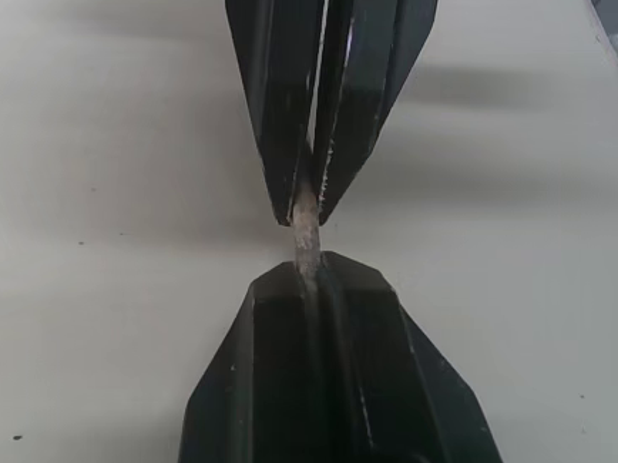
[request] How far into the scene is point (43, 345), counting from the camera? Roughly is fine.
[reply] The camera is 9 centimeters from point (43, 345).
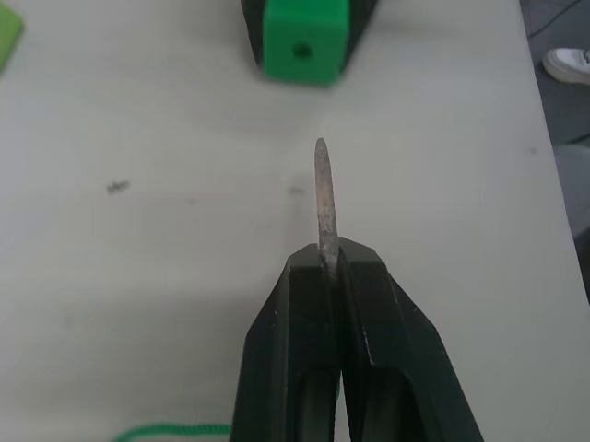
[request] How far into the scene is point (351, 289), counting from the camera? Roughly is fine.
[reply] The camera is 7 centimeters from point (351, 289).
